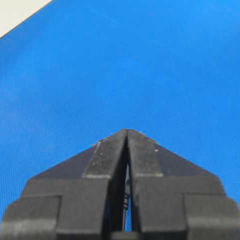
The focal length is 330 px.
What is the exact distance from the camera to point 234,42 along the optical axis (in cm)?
40.5

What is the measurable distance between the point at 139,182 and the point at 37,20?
31.1 cm

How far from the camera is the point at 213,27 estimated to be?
418 mm

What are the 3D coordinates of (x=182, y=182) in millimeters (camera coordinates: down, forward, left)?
(17, 89, -17)

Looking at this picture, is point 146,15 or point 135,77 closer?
point 135,77

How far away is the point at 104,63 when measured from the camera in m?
0.336

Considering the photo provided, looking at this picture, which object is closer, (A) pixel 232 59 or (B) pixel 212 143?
(B) pixel 212 143

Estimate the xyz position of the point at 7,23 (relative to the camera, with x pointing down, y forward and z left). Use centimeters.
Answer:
(-12.3, 41.8, 14.2)

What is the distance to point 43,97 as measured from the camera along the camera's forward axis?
29.6cm

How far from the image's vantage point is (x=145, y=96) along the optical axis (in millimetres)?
316

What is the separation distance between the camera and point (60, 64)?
326 millimetres

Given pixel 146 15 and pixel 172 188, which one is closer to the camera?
pixel 172 188

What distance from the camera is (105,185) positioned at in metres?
0.089

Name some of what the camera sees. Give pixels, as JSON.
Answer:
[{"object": "wire", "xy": [126, 200]}]

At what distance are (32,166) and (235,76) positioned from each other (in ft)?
0.789

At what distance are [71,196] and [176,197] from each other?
0.087ft

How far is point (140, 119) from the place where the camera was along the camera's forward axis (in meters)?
0.297

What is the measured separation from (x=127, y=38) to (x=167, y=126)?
0.127 metres
